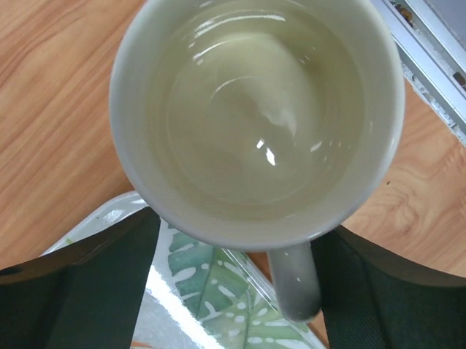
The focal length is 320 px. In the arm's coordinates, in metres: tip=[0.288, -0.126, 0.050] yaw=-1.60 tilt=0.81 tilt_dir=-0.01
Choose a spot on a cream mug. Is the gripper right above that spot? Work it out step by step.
Cream mug: pixel (278, 235)
Where the gripper would land: (230, 214)
Gap right in the image ≈ 0.019 m
Gap up in the image ≈ 0.002 m
Image right, in the arm's axes = (cos(yaw), sin(yaw)) = (cos(-1.60), sin(-1.60)) = (-0.029, -1.000)
Image up, in the arm's axes = (-sin(yaw), cos(yaw)) = (1.000, -0.029)
Move = gap right × image right + gap up × image up = 0.019 × (-0.029, -1.000) + 0.002 × (1.000, -0.029) = (0.001, -0.019) m
Target = tip + move = (0.288, -0.126) + (0.001, -0.019) = (0.289, -0.145) m
Length of the move = √(0.001² + (-0.019)²) = 0.019 m
Lined up (within 0.02 m)? 0.019 < 0.02, so yes
